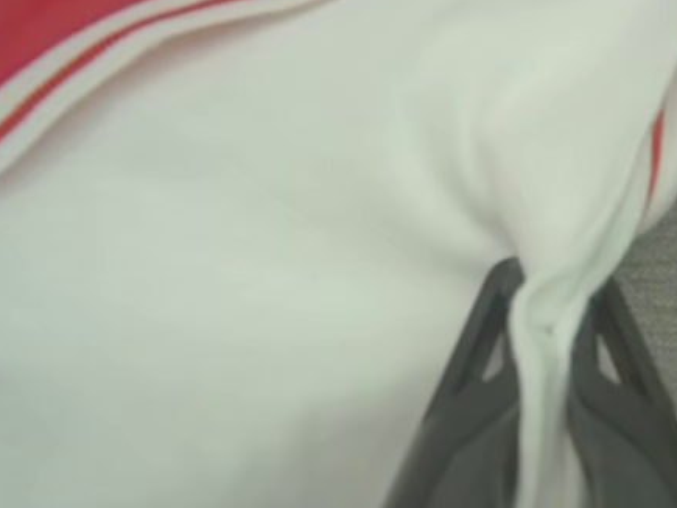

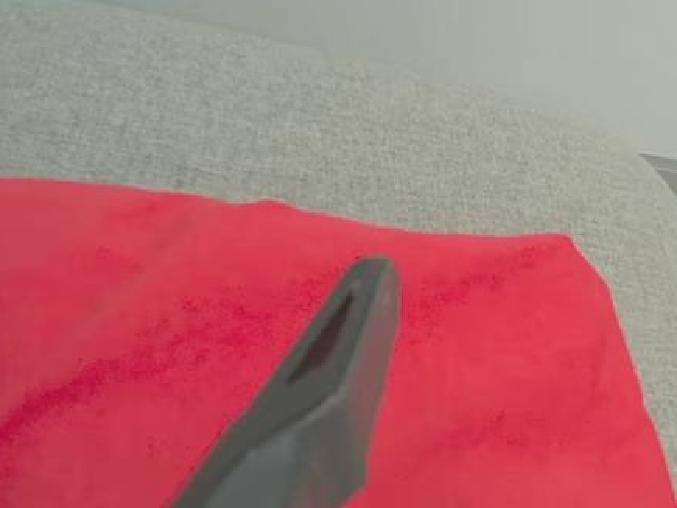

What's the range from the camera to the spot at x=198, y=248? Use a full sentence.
The camera sees the spot at x=198, y=248 at a depth of 178 mm.
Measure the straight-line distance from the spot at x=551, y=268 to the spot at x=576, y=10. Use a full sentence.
The segment joining the spot at x=551, y=268 and the spot at x=576, y=10 has a length of 470 mm.
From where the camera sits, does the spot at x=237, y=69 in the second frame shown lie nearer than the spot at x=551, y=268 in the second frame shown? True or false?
false
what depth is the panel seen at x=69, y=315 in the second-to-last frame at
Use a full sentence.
Along the camera's viewing axis, the panel seen at x=69, y=315 in the second-to-last frame is 130 mm out.
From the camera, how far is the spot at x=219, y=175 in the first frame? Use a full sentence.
The camera sees the spot at x=219, y=175 in the first frame at a depth of 132 mm.
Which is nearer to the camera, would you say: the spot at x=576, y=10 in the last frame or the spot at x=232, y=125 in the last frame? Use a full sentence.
Between the spot at x=576, y=10 in the last frame and the spot at x=232, y=125 in the last frame, the lens is nearest to the spot at x=232, y=125 in the last frame.
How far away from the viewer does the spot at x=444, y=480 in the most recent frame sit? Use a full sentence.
The scene depth at the spot at x=444, y=480 in the most recent frame is 161 mm.
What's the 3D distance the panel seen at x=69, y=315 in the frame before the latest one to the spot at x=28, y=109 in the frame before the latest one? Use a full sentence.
The actual distance between the panel seen at x=69, y=315 in the frame before the latest one and the spot at x=28, y=109 in the frame before the latest one is close to 37 mm.
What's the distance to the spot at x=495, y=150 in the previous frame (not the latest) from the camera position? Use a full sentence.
The range from the camera to the spot at x=495, y=150 in the previous frame (not the latest) is 114 mm.
